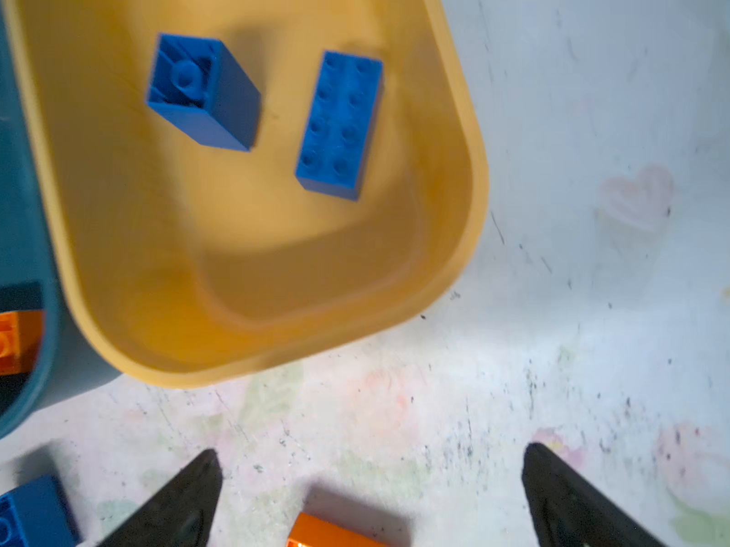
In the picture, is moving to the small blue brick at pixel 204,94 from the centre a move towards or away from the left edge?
Towards
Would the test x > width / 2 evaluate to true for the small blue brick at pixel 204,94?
No
